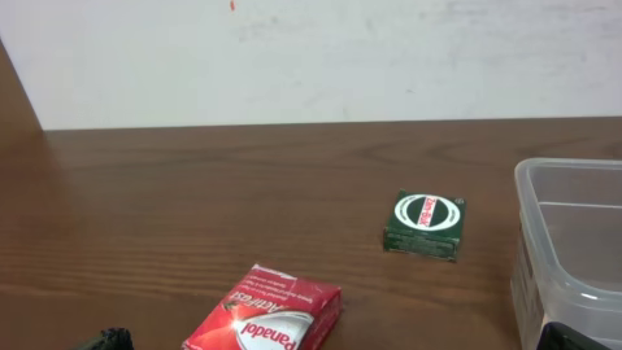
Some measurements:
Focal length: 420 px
Relative to the camera, the spot at (481, 16) sits at a depth of 52.4 centimetres.
Of the spot at (125, 12) and the spot at (383, 326), the shallower in depth is the spot at (383, 326).
Comparing the spot at (417, 346) and the spot at (504, 258), the smaller distance from the camera belongs to the spot at (417, 346).
From the spot at (125, 12) to the spot at (417, 346) it is 56.7 centimetres.
